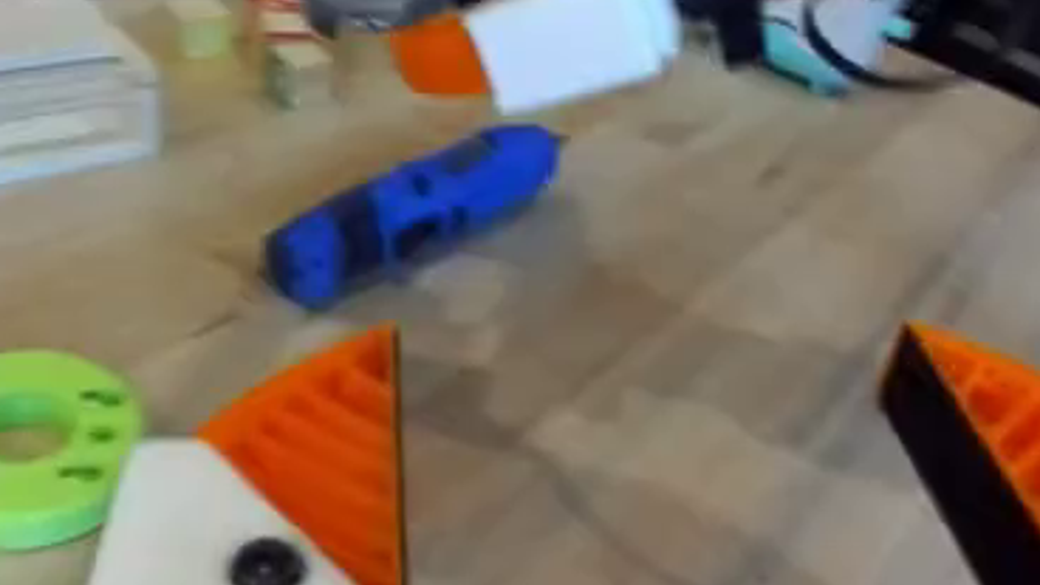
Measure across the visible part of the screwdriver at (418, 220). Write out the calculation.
Actual span ≈ 5.0 cm
Endpoints: (393, 168), (435, 255)
Span in pixels = √((435 − 393)² + (255 − 168)²) = 97 px
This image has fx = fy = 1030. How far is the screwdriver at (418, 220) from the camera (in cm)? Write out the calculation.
Distance = focal length × actual span / span in pixels = 1030 × 5.0 / 97 = 53.1 cm
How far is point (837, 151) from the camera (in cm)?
73.3
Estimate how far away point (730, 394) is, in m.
0.501
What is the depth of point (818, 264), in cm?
60.8
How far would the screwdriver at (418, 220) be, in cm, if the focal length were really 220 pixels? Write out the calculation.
Distance = focal length × actual span / span in pixels = 220 × 5.0 / 97 = 11.3 cm
